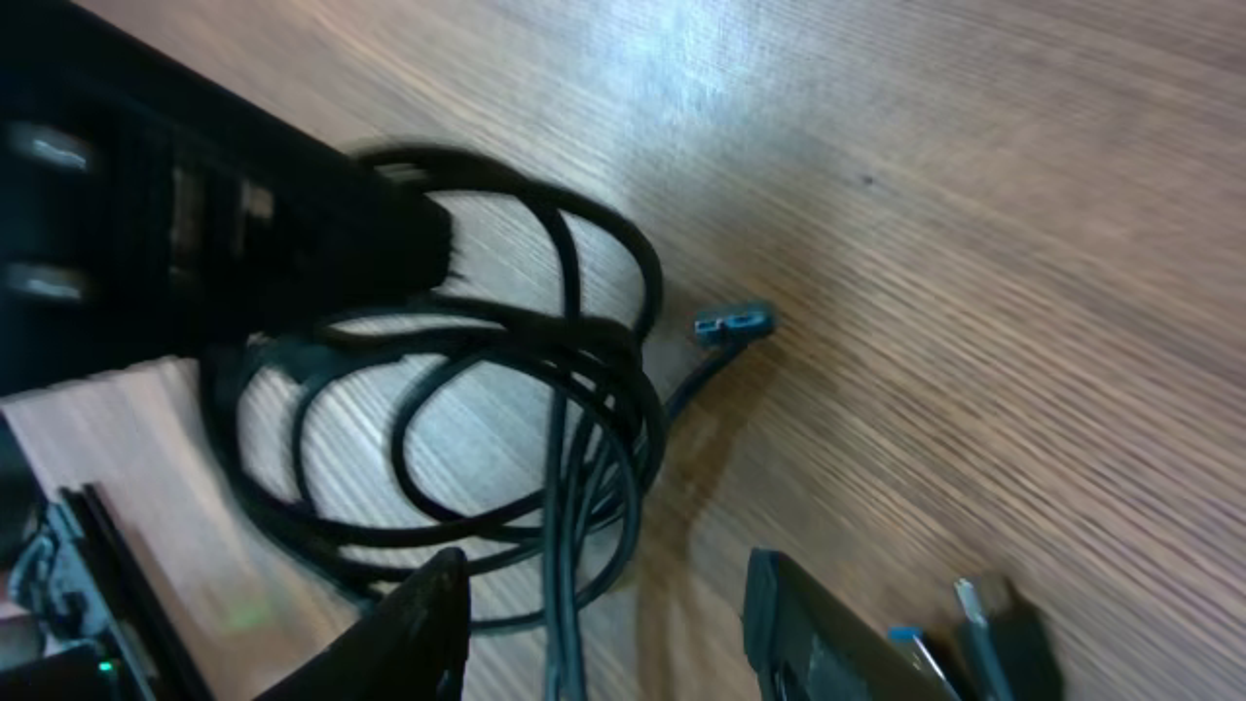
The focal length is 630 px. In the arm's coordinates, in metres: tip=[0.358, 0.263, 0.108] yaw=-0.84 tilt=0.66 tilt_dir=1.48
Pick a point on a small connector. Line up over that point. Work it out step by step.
Small connector: pixel (742, 322)
Going straight down, the gripper lands at: (791, 473)
Gap right in the picture ~ -0.015 m
Gap up in the picture ~ 0.047 m
Picture right, in the arm's axes = (cos(yaw), sin(yaw)) = (cos(-0.84), sin(-0.84)) = (0.667, -0.745)
Picture up, in the arm's axes = (-sin(yaw), cos(yaw)) = (0.745, 0.667)
Move = gap right * picture right + gap up * picture up = -0.015 * (0.667, -0.745) + 0.047 * (0.745, 0.667) = (0.025, 0.043) m
New position = tip + move = (0.358, 0.263) + (0.025, 0.043) = (0.383, 0.306) m
Distance to move = sqrt(0.025**2 + 0.043**2) = 0.050 m
Already lined up (within 0.02 m)? 0.050 >= 0.02, so no
